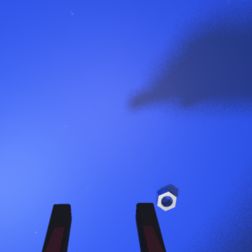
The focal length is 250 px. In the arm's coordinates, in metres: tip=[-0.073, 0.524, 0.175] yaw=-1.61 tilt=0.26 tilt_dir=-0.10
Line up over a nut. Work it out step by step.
Nut: at (168, 203)
Going straight down, the gripper lands at: (101, 154)
Offset right in the image: about 0.060 m
Offset up in the image: about -0.046 m
Image right, in the arm's axes = (cos(yaw), sin(yaw)) = (cos(-1.61), sin(-1.61)) = (-0.039, -0.999)
Image up, in the arm's axes = (-sin(yaw), cos(yaw)) = (0.999, -0.039)
Move = offset right * image right + offset up * image up = 0.060 * (-0.039, -0.999) + (-0.046) * (0.999, -0.039) = (-0.048, -0.058) m
New position = tip + move = (-0.073, 0.524) + (-0.048, -0.058) = (-0.121, 0.466) m
Distance to move = sqrt((-0.048)^2 + (-0.058)^2) = 0.075 m
Already lined up (within 0.02 m)? 0.075 >= 0.02, so no
